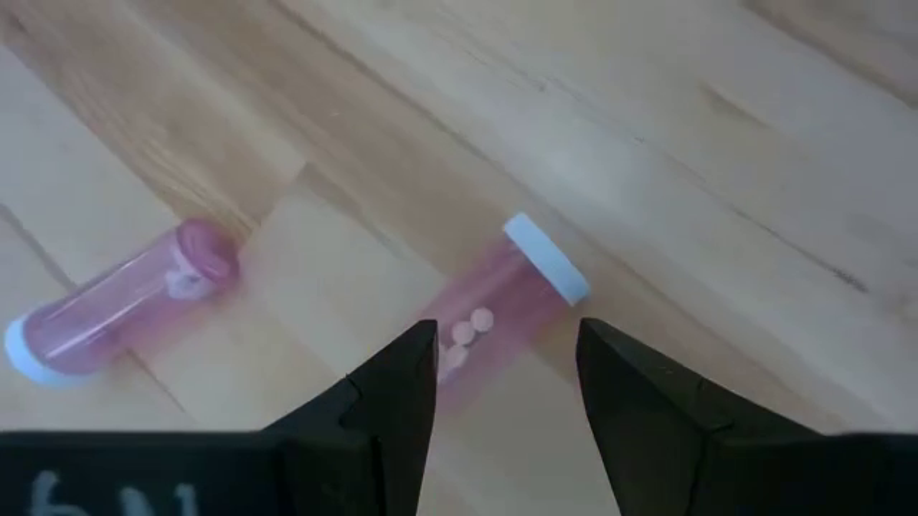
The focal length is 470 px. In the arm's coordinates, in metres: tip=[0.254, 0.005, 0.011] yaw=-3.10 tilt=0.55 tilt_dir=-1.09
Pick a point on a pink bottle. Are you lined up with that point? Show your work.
Pink bottle: pixel (68, 337)
Spot straight below the gripper: (524, 335)
Gap right in the picture ≈ -0.136 m
Gap up in the picture ≈ -0.001 m
Picture right, in the arm's axes = (cos(yaw), sin(yaw)) = (cos(-3.10), sin(-3.10)) = (-0.999, -0.042)
Picture up, in the arm's axes = (-sin(yaw), cos(yaw)) = (0.042, -0.999)
Move = gap right × picture right + gap up × picture up = -0.136 × (-0.999, -0.042) + (-0.001) × (0.042, -0.999) = (0.136, 0.007) m
Goal = tip + move = (0.254, 0.005) + (0.136, 0.007) = (0.390, 0.012) m
Distance to move = √(0.136² + 0.007²) = 0.136 m
Lined up (within 0.02 m)? 0.136 ≥ 0.02, so no
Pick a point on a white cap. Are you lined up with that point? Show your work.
White cap: pixel (531, 238)
Spot straight below the gripper: (524, 335)
Gap right in the picture ≈ 0.003 m
Gap up in the picture ≈ 0.026 m
Picture right, in the arm's axes = (cos(yaw), sin(yaw)) = (cos(-3.10), sin(-3.10)) = (-0.999, -0.042)
Picture up, in the arm's axes = (-sin(yaw), cos(yaw)) = (0.042, -0.999)
Move = gap right × picture right + gap up × picture up = 0.003 × (-0.999, -0.042) + 0.026 × (0.042, -0.999) = (-0.002, -0.026) m
Goal = tip + move = (0.254, 0.005) + (-0.002, -0.026) = (0.252, -0.021) m
Distance to move = √((-0.002)² + (-0.026)²) = 0.026 m
Lined up (within 0.02 m)? 0.026 ≥ 0.02, so no
